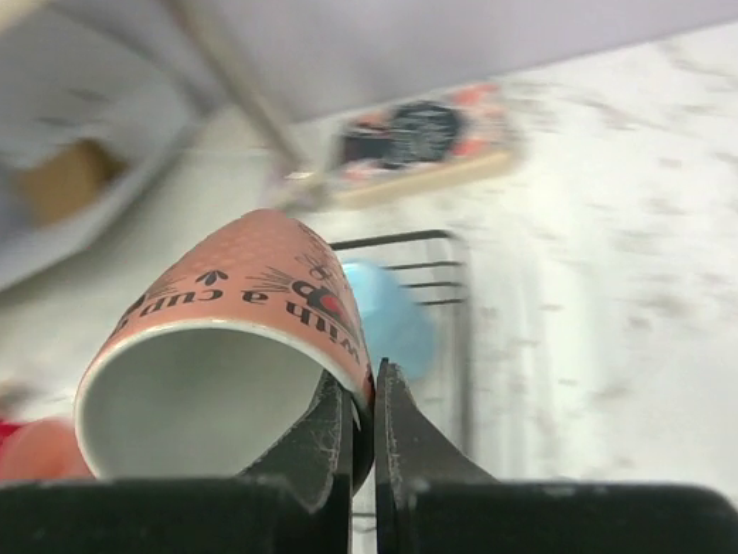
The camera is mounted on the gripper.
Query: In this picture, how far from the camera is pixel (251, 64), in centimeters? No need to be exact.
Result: 69 cm
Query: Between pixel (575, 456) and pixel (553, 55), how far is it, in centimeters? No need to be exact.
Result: 46 cm
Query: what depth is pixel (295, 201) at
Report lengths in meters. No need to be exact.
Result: 0.67 m
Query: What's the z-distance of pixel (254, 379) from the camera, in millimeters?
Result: 169 mm
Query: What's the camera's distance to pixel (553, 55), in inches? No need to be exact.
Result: 26 in
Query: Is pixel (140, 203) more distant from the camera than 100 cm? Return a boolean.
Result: false
